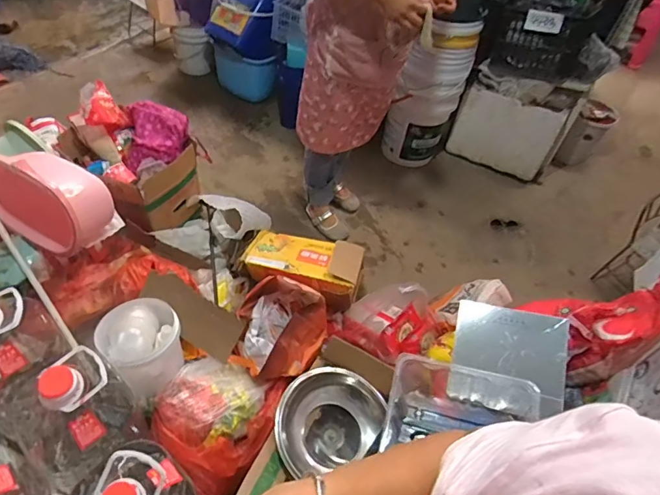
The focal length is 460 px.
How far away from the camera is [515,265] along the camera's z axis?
1.929 meters

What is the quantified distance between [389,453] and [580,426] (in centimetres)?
16.7

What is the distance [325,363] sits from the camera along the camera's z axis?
127.8 cm

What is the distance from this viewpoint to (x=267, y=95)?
210.7cm

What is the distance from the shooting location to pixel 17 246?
129.2 cm

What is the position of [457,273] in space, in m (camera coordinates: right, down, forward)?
(0.494, 0.101, 1.838)

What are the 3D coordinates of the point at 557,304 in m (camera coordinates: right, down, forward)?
(0.590, 0.149, 1.250)

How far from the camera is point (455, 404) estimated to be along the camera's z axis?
1.122m

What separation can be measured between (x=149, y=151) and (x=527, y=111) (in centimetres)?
145.9

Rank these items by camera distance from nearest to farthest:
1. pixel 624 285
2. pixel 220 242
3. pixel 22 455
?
pixel 22 455
pixel 220 242
pixel 624 285

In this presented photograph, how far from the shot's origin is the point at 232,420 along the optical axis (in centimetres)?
115.3

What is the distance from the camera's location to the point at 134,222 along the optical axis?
1.460 m

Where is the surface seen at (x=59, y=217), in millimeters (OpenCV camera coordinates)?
(-738, -82, 1184)

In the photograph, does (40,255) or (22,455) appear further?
(40,255)

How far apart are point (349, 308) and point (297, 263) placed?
0.225 metres

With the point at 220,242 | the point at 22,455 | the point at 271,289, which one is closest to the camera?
the point at 22,455

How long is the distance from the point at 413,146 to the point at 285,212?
0.612 m

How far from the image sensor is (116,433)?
4.127 feet

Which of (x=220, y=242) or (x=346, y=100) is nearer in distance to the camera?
(x=346, y=100)

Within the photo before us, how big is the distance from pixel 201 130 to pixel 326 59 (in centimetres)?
96.6

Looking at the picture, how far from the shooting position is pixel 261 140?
209.1 centimetres

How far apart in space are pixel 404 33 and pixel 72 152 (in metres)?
1.210

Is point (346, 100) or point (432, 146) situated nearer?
point (346, 100)
